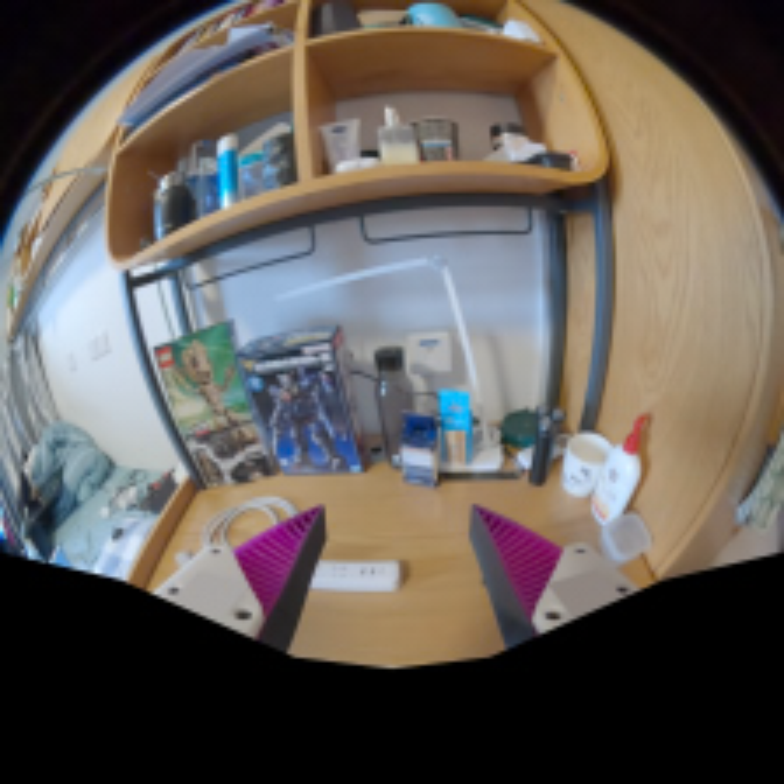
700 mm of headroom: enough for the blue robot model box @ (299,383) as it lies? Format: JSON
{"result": true}
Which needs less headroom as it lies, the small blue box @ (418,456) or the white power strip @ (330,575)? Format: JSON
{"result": "white power strip"}
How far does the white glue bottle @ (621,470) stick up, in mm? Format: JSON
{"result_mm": 155}
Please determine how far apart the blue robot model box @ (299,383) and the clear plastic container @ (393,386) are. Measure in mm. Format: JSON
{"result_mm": 172}
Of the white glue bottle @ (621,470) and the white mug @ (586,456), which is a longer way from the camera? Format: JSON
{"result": "white mug"}
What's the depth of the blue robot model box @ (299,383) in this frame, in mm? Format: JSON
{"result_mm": 533}
